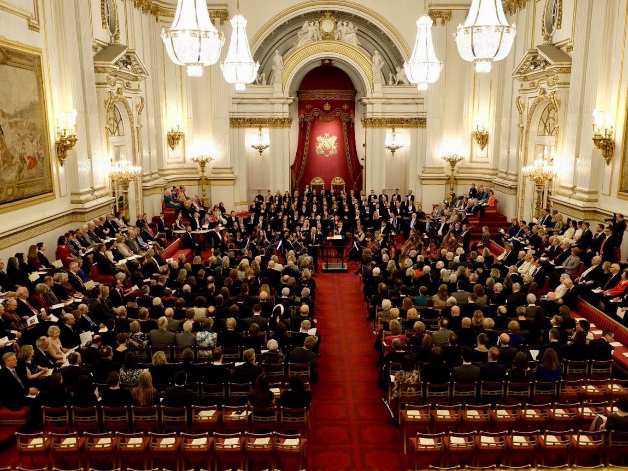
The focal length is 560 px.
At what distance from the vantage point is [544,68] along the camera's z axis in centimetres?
1711

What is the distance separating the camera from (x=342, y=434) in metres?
7.85

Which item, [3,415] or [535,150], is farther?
[535,150]

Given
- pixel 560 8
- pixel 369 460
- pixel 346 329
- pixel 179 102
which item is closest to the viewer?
pixel 369 460

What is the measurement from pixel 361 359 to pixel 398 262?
4313 mm

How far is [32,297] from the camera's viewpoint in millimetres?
10502

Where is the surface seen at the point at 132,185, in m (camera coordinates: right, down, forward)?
(-6.25, -1.71, 19.33)

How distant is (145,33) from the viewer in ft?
68.7

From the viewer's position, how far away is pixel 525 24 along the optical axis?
19.9 metres

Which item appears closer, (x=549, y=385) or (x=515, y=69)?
(x=549, y=385)

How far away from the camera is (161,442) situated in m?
6.47

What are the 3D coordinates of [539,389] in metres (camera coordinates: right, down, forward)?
(3.10, 2.12, 7.60)

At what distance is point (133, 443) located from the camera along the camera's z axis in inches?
254

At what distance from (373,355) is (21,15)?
10.9 m

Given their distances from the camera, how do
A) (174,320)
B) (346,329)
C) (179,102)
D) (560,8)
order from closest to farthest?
(174,320) → (346,329) → (560,8) → (179,102)

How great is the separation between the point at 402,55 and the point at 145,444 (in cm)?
2156

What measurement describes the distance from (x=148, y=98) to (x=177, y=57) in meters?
12.6

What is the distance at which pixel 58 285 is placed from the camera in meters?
11.2

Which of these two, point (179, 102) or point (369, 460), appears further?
point (179, 102)

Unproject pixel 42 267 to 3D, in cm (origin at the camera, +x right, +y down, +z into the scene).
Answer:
(-599, 71, 1237)

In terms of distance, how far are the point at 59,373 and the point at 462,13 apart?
21.9 meters

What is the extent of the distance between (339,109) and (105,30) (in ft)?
41.8

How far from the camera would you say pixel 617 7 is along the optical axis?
14129mm
